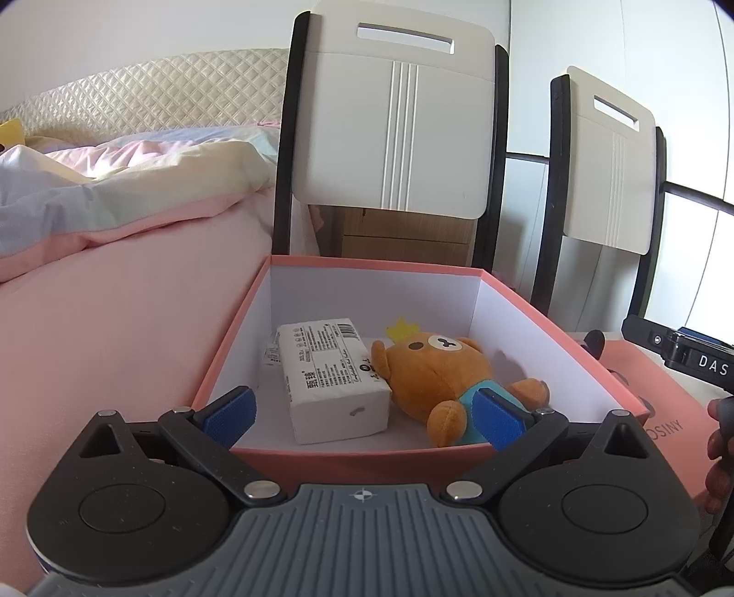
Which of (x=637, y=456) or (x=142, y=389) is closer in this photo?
(x=637, y=456)

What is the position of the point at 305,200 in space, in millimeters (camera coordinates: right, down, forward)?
(-78, -144, 446)

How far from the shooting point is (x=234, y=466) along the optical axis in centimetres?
6.7

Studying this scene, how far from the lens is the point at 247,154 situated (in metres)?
0.435

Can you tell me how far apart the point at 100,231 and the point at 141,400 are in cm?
18.3

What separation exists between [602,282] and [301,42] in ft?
2.826

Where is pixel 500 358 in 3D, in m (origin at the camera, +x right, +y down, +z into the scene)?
(0.172, 0.064, 0.404)

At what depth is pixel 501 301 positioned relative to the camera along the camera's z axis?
40.3 centimetres

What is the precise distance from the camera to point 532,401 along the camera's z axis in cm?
28.3

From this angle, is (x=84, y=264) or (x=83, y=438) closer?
(x=83, y=438)

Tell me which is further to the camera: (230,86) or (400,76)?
(230,86)

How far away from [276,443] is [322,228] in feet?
2.818

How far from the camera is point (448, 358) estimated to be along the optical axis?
292mm

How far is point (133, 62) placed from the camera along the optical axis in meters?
0.859

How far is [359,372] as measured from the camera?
0.964ft

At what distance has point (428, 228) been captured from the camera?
0.947 meters

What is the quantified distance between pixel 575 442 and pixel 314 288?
1.266ft

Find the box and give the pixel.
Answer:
[550, 321]
